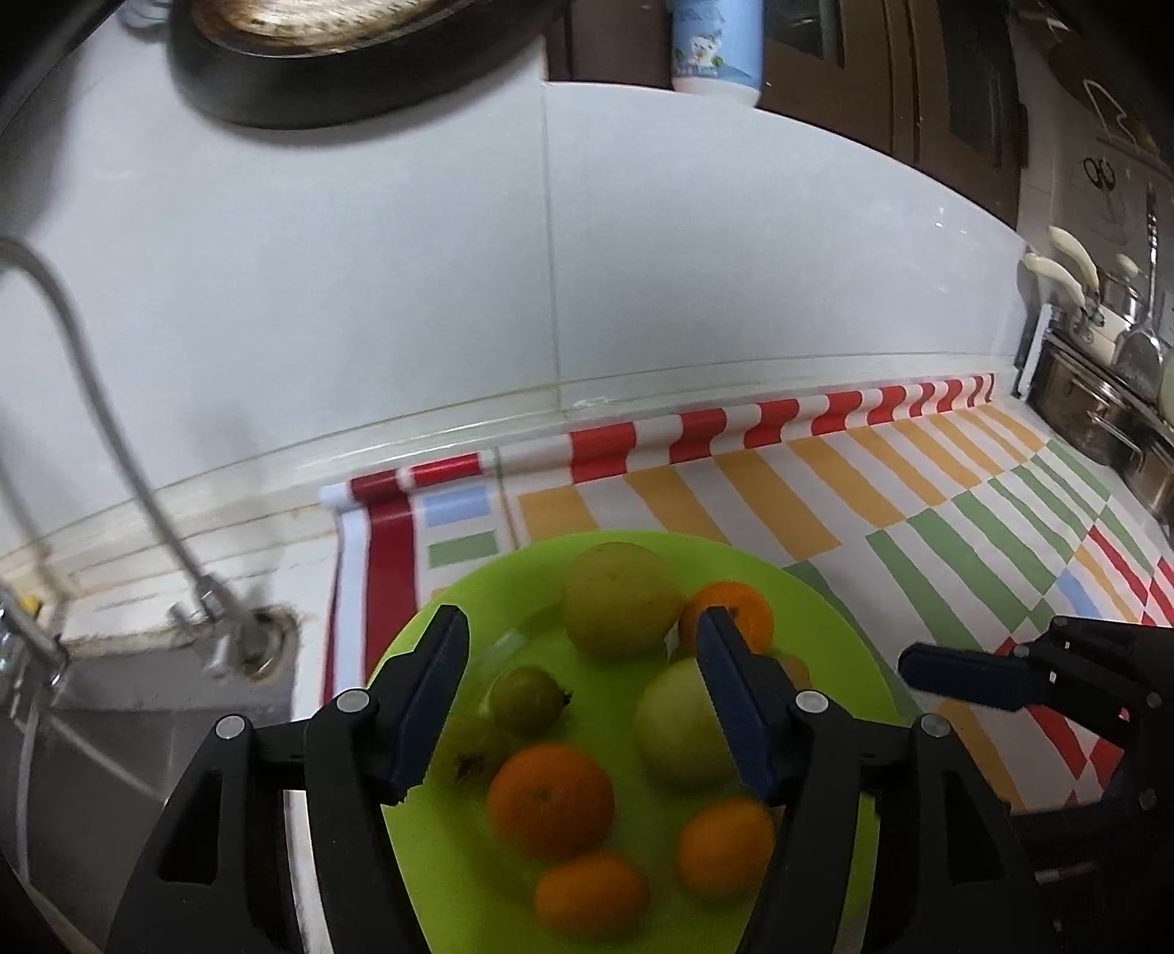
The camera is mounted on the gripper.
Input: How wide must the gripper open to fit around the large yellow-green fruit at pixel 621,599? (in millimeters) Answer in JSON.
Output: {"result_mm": 53}
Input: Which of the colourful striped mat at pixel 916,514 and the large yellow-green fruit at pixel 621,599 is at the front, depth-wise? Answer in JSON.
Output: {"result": "large yellow-green fruit"}
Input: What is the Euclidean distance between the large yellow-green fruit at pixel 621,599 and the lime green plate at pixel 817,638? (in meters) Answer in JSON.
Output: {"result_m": 0.096}
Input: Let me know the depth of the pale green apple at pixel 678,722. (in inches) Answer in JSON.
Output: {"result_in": 5.1}
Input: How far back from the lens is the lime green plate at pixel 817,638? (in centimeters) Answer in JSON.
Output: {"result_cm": 17.9}
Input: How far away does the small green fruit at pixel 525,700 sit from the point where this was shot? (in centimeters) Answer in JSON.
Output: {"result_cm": 15.6}
